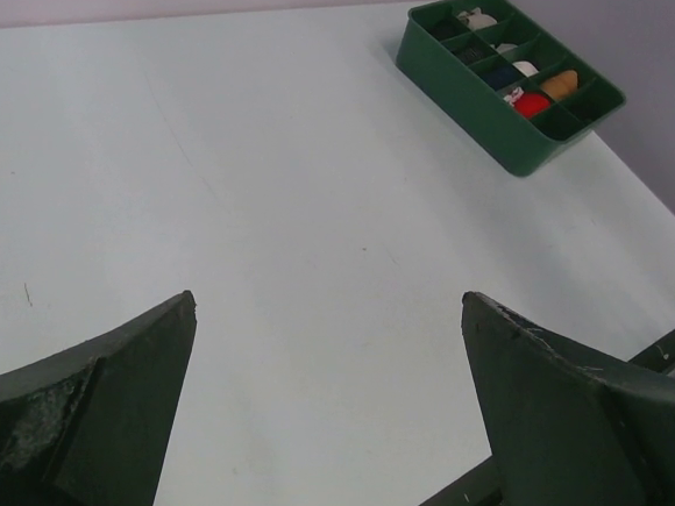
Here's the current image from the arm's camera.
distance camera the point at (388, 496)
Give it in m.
0.400m.

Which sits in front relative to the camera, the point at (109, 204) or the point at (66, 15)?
The point at (109, 204).

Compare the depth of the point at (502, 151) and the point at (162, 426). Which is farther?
The point at (502, 151).

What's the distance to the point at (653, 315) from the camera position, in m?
0.595m.

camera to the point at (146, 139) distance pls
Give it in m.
0.525m.

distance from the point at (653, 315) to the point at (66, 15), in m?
0.868m.

